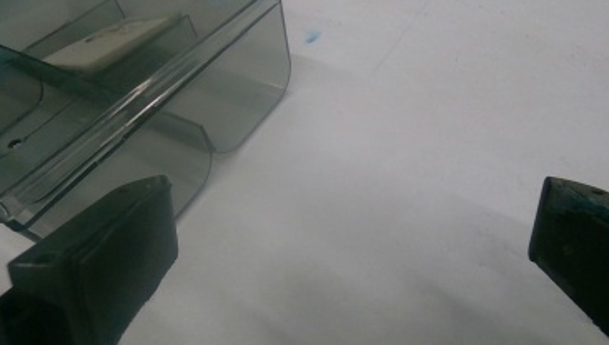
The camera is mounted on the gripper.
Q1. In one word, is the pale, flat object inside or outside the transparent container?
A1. Inside

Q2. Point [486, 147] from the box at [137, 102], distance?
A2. About 5.2 inches

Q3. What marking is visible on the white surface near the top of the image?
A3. A small blue smudge

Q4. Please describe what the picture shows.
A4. The picture shows a clear, compartmented container holding a pale, flat object on a white surface, with two dark gripper fingers at the lower edges.

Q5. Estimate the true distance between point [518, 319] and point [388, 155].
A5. About 2.9 inches

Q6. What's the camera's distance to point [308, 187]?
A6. About 5.7 inches

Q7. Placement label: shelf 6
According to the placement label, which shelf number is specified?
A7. Shelf 6

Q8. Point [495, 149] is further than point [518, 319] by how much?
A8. About 1.6 inches

